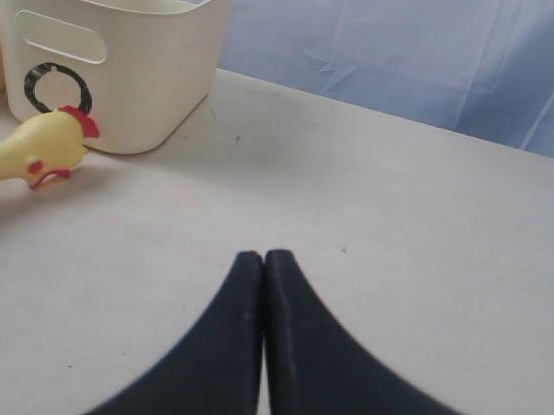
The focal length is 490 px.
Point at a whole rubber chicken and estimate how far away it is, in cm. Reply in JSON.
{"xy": [44, 146], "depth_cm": 37.9}
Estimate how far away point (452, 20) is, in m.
0.703
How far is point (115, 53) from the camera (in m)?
0.401
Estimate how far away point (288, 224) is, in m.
0.422
